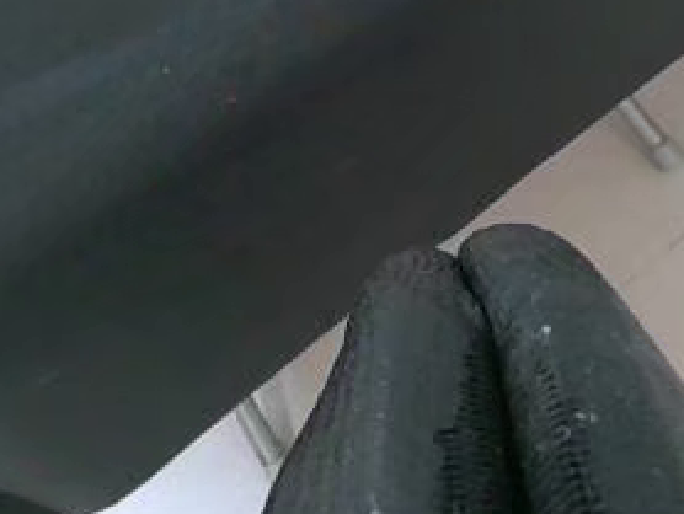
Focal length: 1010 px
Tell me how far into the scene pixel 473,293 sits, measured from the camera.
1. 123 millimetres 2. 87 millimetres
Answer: 2
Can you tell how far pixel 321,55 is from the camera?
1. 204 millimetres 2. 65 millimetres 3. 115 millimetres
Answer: 1
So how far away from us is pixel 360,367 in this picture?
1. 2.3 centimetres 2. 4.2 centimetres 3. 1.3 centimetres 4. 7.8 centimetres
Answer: 4
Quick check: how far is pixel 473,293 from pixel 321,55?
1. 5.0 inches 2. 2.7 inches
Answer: 1
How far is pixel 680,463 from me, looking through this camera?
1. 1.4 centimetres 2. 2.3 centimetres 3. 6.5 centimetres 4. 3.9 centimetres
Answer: 3
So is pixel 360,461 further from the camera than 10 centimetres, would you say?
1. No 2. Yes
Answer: 1
